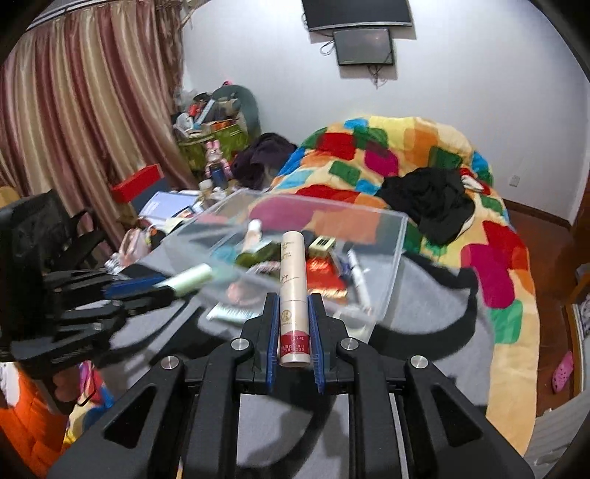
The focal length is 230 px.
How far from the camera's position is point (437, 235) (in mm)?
485

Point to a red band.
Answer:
[295, 343]

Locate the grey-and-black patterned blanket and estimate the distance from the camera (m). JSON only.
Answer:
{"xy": [423, 331], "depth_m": 0.194}

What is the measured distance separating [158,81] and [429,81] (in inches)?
86.80

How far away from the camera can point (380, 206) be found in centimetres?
51.8

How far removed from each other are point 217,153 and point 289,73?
94.6 cm

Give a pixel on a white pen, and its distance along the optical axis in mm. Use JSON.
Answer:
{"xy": [359, 276], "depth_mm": 238}

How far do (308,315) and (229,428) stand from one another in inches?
2.88

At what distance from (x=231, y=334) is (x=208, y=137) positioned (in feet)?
5.718

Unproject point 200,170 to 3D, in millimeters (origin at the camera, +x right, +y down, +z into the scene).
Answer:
(-801, -666, 1858)

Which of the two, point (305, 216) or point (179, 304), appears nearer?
point (179, 304)

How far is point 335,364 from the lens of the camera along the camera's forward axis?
0.072 meters

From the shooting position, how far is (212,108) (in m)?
1.600

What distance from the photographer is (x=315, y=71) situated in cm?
132.9

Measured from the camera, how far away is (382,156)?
2.410ft

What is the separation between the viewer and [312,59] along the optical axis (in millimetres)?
1263

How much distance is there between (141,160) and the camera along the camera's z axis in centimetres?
147.1

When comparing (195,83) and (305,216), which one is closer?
(305,216)

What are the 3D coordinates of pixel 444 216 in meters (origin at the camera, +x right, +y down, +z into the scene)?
(0.428, -0.078, 0.524)
